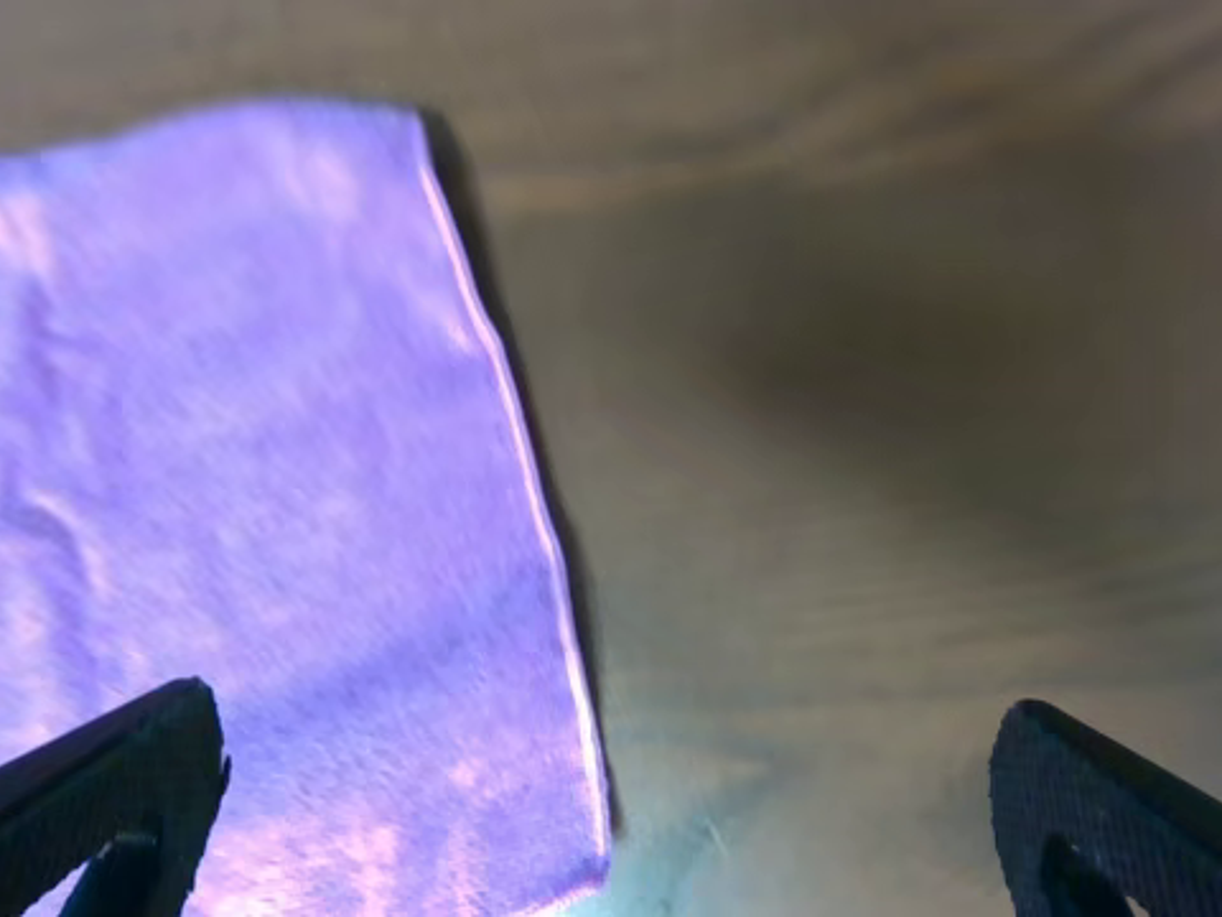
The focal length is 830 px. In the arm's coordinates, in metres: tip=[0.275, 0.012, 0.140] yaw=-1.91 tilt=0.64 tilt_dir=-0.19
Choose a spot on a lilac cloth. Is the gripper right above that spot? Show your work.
Lilac cloth: pixel (166, 469)
Going straight down, the gripper lands at: (662, 678)
Offset right in the image ~ -0.160 m
Offset up in the image ~ 0.062 m
Image right, in the arm's axes = (cos(yaw), sin(yaw)) = (cos(-1.91), sin(-1.91)) = (-0.333, -0.943)
Image up, in the arm's axes = (-sin(yaw), cos(yaw)) = (0.943, -0.333)
Move = offset right * image right + offset up * image up = -0.160 * (-0.333, -0.943) + 0.062 * (0.943, -0.333) = (0.112, 0.130) m
Goal = tip + move = (0.275, 0.012) + (0.112, 0.130) = (0.387, 0.142) m
Distance to move = sqrt(0.112**2 + 0.130**2) = 0.172 m
Lined up (within 0.02 m)? 0.172 >= 0.02, so no
